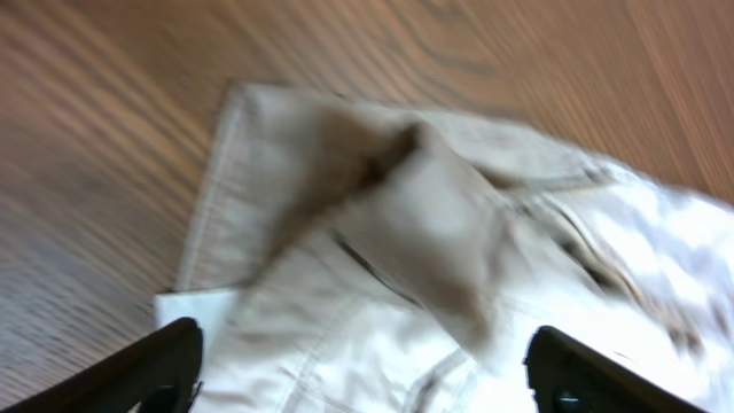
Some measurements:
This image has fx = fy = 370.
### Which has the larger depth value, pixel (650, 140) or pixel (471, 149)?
Pixel (650, 140)

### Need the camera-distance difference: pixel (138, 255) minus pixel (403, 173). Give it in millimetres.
-27 mm

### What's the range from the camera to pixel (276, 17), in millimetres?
151 mm

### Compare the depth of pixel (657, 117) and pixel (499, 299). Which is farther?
Pixel (657, 117)

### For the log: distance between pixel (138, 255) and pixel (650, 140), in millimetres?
296 mm

